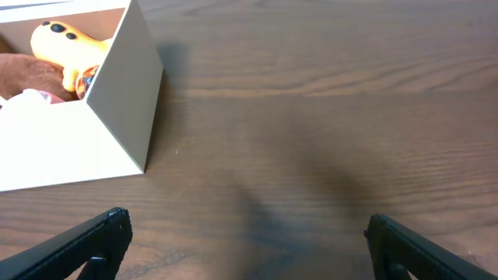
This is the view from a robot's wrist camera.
Q1. Tell the distance of the fingers tips to the brown toy @ 28,72.
A1. It's 287 mm.

Q2. Tell the distance of the fingers tips to the yellow toy @ 63,46.
A2. It's 307 mm.

